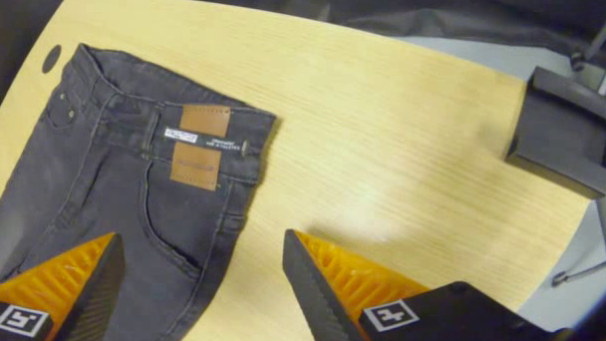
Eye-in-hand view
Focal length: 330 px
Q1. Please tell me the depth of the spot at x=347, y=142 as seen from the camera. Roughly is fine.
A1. approx. 21 centimeters

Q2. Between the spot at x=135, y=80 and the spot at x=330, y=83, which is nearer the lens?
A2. the spot at x=330, y=83

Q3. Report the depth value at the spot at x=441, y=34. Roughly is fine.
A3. approx. 92 centimeters

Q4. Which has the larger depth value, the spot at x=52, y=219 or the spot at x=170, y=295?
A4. the spot at x=52, y=219

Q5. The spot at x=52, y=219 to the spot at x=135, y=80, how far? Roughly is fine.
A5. approx. 19 centimeters

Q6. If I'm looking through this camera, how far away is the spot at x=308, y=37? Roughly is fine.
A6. approx. 23 centimeters

